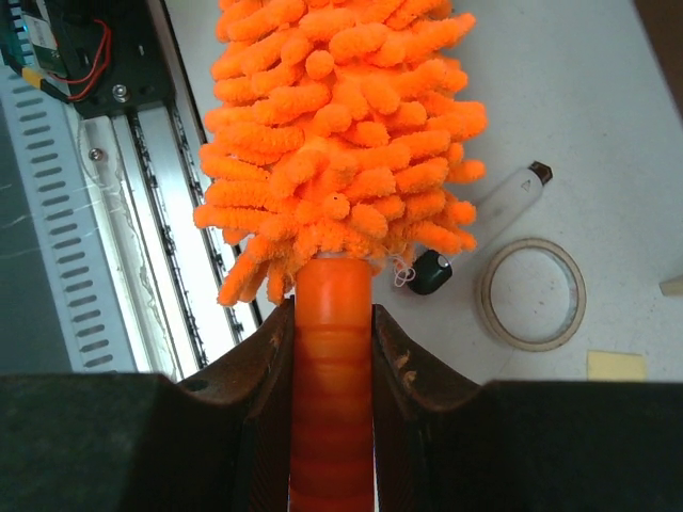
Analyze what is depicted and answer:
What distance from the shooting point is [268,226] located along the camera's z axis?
0.379 feet

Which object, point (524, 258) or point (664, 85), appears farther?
point (664, 85)

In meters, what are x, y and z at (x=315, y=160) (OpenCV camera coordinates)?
(-0.007, -0.027, 0.112)

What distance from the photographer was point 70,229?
30.2cm

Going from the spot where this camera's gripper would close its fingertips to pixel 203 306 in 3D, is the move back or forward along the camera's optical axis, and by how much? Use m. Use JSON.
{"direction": "forward", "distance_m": 0.157}

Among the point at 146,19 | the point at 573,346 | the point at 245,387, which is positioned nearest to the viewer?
the point at 245,387

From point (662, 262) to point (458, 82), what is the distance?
0.355 m

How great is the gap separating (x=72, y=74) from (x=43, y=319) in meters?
0.177

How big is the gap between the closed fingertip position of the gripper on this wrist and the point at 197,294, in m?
0.188

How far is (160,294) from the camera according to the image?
0.303 m

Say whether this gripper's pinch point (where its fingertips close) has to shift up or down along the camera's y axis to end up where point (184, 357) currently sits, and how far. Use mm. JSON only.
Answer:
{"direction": "down", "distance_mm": 52}

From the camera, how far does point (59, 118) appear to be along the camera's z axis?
31.0 centimetres

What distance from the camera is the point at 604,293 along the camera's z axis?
360mm

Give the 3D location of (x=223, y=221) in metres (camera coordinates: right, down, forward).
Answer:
(-0.034, -0.011, 0.121)

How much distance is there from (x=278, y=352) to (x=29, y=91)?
33.6 centimetres

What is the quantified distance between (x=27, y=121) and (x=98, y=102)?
0.174 feet

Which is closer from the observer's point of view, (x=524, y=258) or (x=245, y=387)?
(x=245, y=387)

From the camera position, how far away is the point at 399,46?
11.7 centimetres

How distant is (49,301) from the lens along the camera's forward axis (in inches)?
11.52

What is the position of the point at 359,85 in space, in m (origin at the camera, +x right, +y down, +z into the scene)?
(0.005, -0.049, 0.118)

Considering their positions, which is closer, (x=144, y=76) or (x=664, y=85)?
(x=144, y=76)

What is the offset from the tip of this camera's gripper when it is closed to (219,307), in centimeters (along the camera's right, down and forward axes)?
(-8.6, 1.7, 15.7)

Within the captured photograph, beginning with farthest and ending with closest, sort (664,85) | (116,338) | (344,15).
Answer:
(664,85) → (116,338) → (344,15)

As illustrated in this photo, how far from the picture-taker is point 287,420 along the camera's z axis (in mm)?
106

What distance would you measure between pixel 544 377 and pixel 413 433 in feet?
1.099

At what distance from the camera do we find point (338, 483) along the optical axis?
4.30 inches

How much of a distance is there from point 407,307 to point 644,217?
9.32 inches
